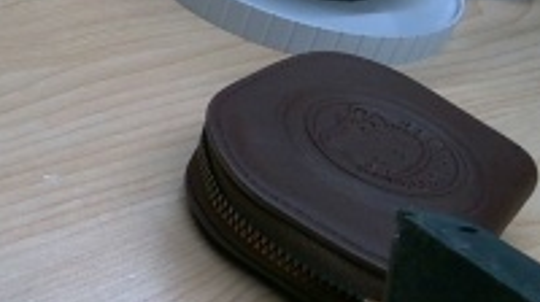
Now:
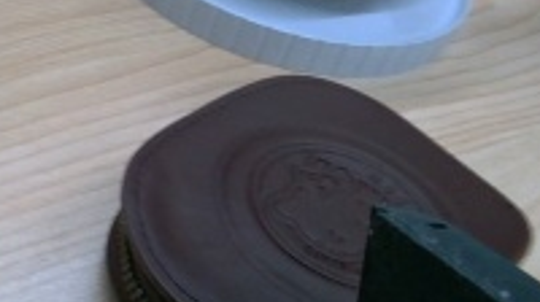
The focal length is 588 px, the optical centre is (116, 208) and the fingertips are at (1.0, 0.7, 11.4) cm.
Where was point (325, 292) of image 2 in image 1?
[379, 197]
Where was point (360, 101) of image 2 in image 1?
[384, 70]
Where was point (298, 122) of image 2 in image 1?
[336, 82]
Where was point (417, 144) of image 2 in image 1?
[437, 102]
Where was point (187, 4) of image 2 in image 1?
[224, 4]
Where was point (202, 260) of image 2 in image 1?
[278, 172]
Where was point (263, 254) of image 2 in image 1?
[324, 170]
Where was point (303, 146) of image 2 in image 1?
[343, 100]
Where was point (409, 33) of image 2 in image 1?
[415, 28]
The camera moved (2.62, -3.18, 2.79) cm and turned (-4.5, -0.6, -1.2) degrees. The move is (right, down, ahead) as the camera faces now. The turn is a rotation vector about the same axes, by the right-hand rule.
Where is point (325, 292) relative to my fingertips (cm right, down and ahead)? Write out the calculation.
In image 1: (379, 197)
Lens distortion: small
Without the rotation = (379, 197) rotated by (4.5, 0.6, 1.2) degrees = (388, 156)
Shift in y = 156 - 292 = -136 px
Pixels from centre = 156 - 208 = -52 px
Depth = (focal length * move down - pixels from centre * move ahead) / shift = (588 * (-3.18) - (-52) * 2.79) / (-136) = (-1869.84 - (-145.08)) / (-136) = -1724.76 / (-136) = 12.7 cm
Right of the camera = (x - centre x) * depth / focal length = (325 - 116) * 12.7 / 588 = 4.5 cm
Down from the camera = (y - centre y) * depth / focal length = (292 - 208) * 12.7 / 588 = 1.8 cm
Offset = (right, down, depth) - fingertips = (4.5, 1.8, 12.7) - (1.0, 0.7, 11.4) = (3.5, 1.1, 1.3) cm
Would the fingertips close on that exact spot? maybe
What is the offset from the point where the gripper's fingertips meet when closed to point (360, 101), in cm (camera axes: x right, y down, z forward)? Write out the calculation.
In image 1: (384, 70)
Lens distortion: small
Without the rotation = (384, 70) rotated by (4.5, 0.6, 1.2) degrees = (401, 25)
Shift in y = 25 - 101 = -76 px
Pixels from centre = 25 - 208 = -183 px
Depth = (focal length * move down - pixels from centre * move ahead) / shift = (588 * (-3.18) - (-183) * 2.79) / (-76) = (-1869.84 - (-510.57)) / (-76) = -1359.27 / (-76) = 17.9 cm
Right of the camera = (x - centre x) * depth / focal length = (360 - 116) * 17.9 / 588 = 7.4 cm
Down from the camera = (y - centre y) * depth / focal length = (101 - 208) * 17.9 / 588 = -3.3 cm
Offset = (right, down, depth) - fingertips = (7.4, -3.3, 17.9) - (1.0, 0.7, 11.4) = (6.4, -4.0, 6.5) cm
Would the fingertips close on that exact spot? no
